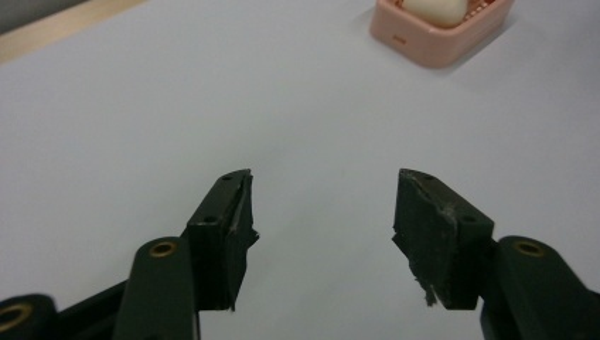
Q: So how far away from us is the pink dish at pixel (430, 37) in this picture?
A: about 24.9cm
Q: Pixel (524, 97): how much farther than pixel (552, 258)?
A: about 19.2cm
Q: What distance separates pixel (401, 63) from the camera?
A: about 27.9cm
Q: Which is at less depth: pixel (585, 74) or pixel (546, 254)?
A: pixel (546, 254)
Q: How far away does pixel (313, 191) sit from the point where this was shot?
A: about 21.1cm
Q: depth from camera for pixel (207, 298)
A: about 7.4cm
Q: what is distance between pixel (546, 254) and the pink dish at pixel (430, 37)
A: about 23.1cm
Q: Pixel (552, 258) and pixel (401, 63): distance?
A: about 24.8cm
